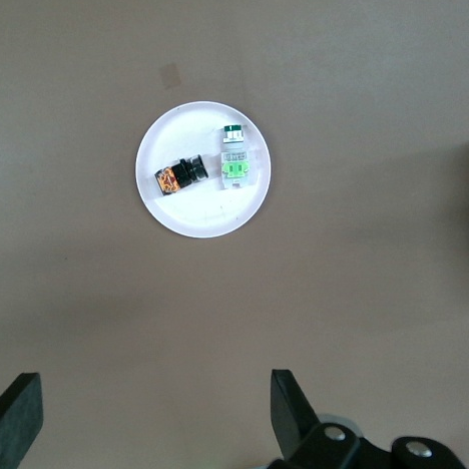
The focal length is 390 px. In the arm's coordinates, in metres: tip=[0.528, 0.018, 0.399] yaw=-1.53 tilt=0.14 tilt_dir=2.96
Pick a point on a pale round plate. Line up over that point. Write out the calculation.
Pale round plate: pixel (203, 210)
Where the gripper would land: (185, 213)
Gap right in the image ≈ 0.027 m
Gap up in the image ≈ 0.003 m
Image right, in the arm's axes = (cos(yaw), sin(yaw)) = (cos(-1.53), sin(-1.53)) = (0.041, -0.999)
Image up, in the arm's axes = (-sin(yaw), cos(yaw)) = (0.999, 0.041)
Move = gap right × image right + gap up × image up = 0.027 × (0.041, -0.999) + 0.003 × (0.999, 0.041) = (0.004, -0.027) m
Target = tip + move = (0.528, 0.018) + (0.004, -0.027) = (0.532, -0.009) m
Distance to move = √(0.004² + (-0.027)²) = 0.027 m
Lined up already (within 0.02 m)? 0.027 ≥ 0.02, so no
